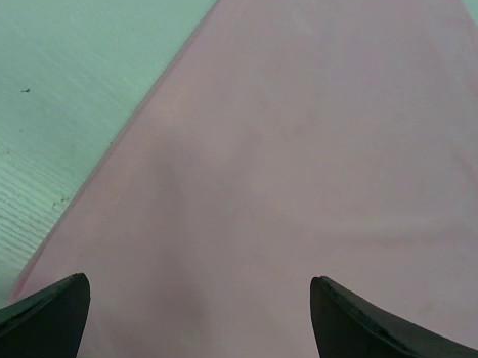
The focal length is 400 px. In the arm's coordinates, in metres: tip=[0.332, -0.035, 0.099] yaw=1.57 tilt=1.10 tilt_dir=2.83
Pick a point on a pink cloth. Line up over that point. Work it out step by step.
Pink cloth: at (342, 134)
Spot straight below the gripper: (130, 284)
Gap right in the image ≈ 0.159 m
Gap up in the image ≈ 0.114 m
Image right, in the arm's axes = (cos(yaw), sin(yaw)) = (cos(1.57), sin(1.57)) = (0.001, 1.000)
Image up, in the arm's axes = (-sin(yaw), cos(yaw)) = (-1.000, 0.001)
Move = gap right × image right + gap up × image up = 0.159 × (0.001, 1.000) + 0.114 × (-1.000, 0.001) = (-0.114, 0.159) m
New position = tip + move = (0.332, -0.035) + (-0.114, 0.159) = (0.218, 0.124) m
Length of the move = √((-0.114)² + 0.159²) = 0.196 m
Lined up already (within 0.02 m)? 0.196 ≥ 0.02, so no
